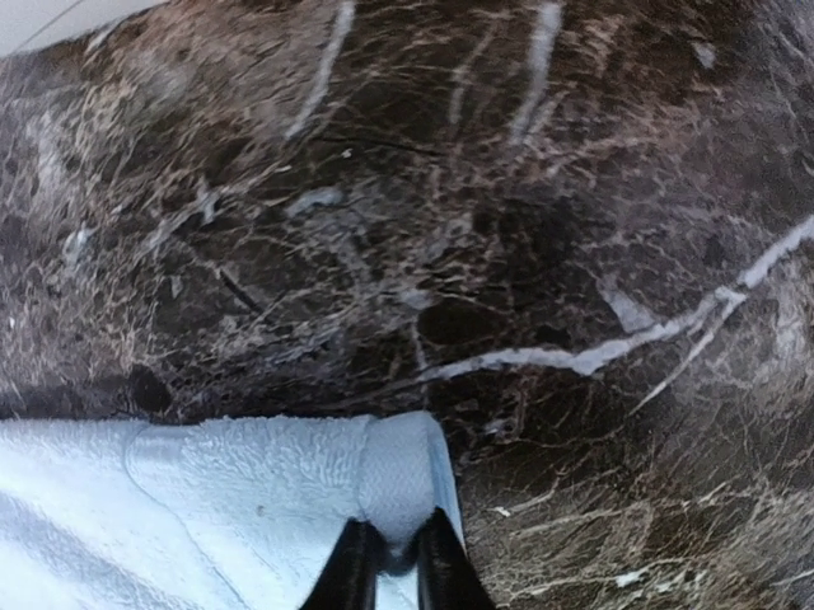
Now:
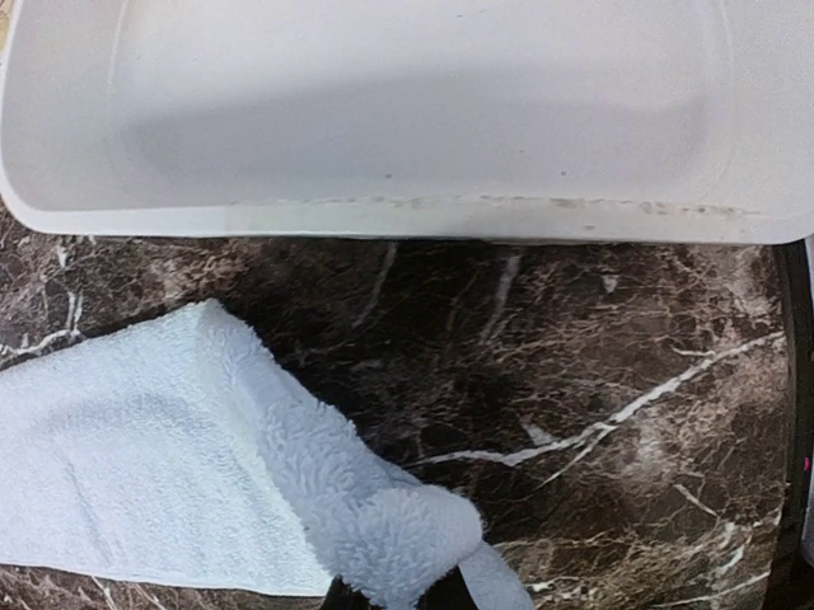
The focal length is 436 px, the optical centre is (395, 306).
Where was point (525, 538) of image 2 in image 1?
[610, 504]
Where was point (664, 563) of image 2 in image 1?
[794, 522]
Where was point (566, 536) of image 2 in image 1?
[673, 495]
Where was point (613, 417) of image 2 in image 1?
[742, 278]
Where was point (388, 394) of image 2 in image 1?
[354, 250]
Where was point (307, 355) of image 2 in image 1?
[215, 199]
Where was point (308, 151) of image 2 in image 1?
out of view
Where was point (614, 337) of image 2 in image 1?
[728, 139]
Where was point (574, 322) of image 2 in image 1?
[663, 108]
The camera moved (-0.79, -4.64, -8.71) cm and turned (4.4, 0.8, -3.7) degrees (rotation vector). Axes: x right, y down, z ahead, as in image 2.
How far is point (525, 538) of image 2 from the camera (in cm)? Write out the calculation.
Same point in image 1: (610, 504)
Lens distortion: too large to triangulate
Depth by eye ≈ 19.3 cm
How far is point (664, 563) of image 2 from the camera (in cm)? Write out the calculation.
Same point in image 1: (794, 522)
Lens distortion: too large to triangulate
Depth by eye ≈ 18.4 cm
